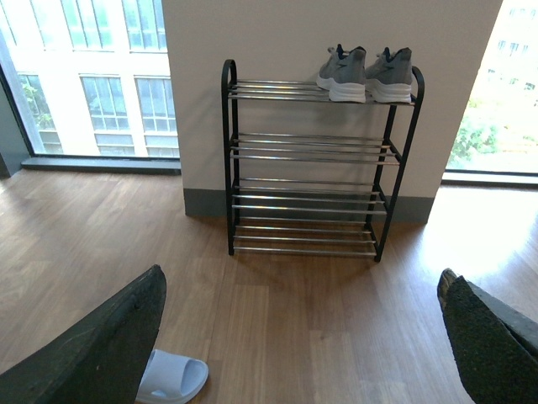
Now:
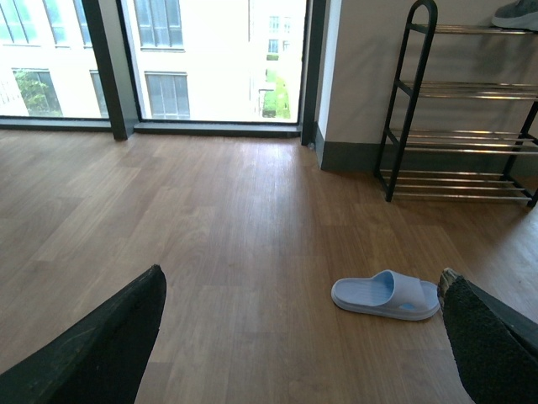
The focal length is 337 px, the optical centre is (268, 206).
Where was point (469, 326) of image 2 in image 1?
on the gripper
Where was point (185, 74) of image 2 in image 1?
hidden
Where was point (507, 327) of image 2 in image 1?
on the gripper
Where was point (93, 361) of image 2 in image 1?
on the gripper
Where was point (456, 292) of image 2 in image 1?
on the gripper
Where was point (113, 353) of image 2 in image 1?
on the gripper
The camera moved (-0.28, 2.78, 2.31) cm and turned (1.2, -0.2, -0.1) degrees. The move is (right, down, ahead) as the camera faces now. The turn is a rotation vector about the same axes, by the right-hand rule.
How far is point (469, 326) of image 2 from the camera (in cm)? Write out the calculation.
In image 1: it moves with the camera, so can't triangulate
Estimated depth ≈ 8.4 cm
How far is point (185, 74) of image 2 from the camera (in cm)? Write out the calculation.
In image 1: hidden, so can't triangulate
Estimated depth ≈ 172.7 cm
